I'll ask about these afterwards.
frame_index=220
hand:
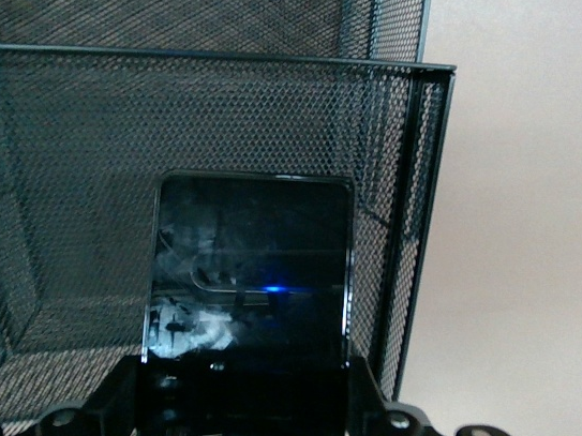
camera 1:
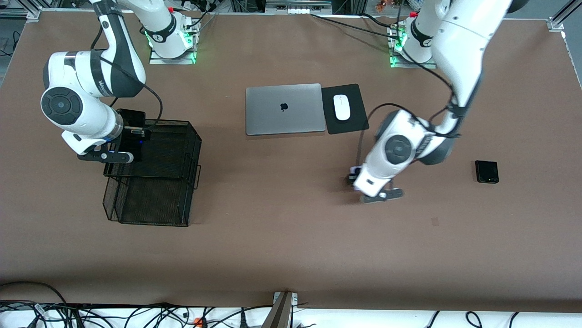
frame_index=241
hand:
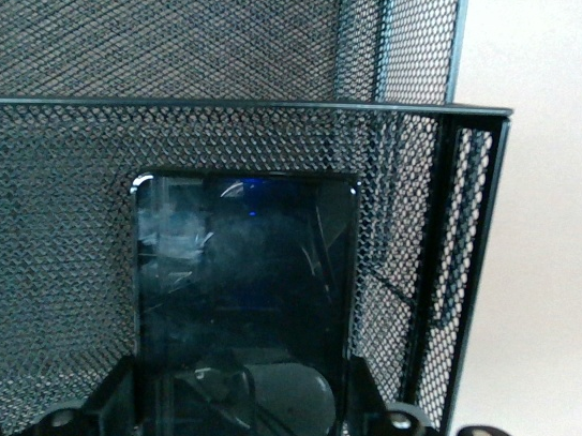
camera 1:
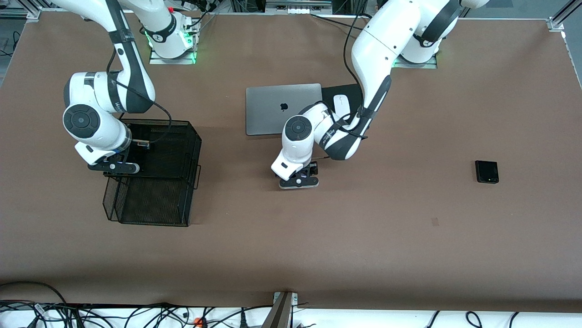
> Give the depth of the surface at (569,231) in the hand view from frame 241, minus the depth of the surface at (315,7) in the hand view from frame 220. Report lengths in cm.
4.9 cm
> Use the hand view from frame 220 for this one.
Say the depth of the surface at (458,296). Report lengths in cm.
approximately 41.9 cm
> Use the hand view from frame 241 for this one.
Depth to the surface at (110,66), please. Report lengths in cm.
approximately 23.3 cm
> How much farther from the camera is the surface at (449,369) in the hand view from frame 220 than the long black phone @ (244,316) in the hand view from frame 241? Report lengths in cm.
31.1 cm
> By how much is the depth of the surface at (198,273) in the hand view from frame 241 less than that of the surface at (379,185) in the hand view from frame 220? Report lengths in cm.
11.3 cm
